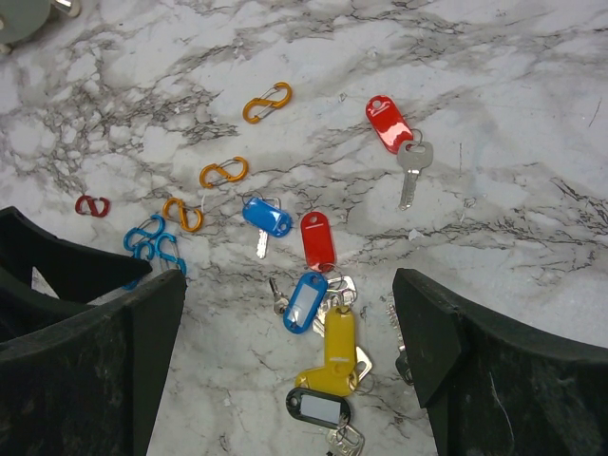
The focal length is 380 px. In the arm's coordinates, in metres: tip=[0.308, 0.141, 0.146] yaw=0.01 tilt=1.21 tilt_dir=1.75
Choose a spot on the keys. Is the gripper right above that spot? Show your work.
Keys: pixel (337, 347)
Where the gripper would land: (371, 304)
Gap right in the picture: about -0.023 m
Gap up in the picture: about -0.029 m
Picture right, in the arm's axes = (cos(yaw), sin(yaw)) = (cos(0.01), sin(0.01)) = (1.000, 0.010)
Picture up, in the arm's axes = (-sin(yaw), cos(yaw)) = (-0.010, 1.000)
Move = gap right * picture right + gap up * picture up = -0.023 * (1.000, 0.010) + (-0.029) * (-0.010, 1.000) = (-0.023, -0.029) m
Goal = tip + move = (0.308, 0.141) + (-0.023, -0.029) = (0.285, 0.112) m
Length of the move = sqrt((-0.023)^2 + (-0.029)^2) = 0.037 m
Lined up (within 0.02 m)? 0.037 >= 0.02, so no
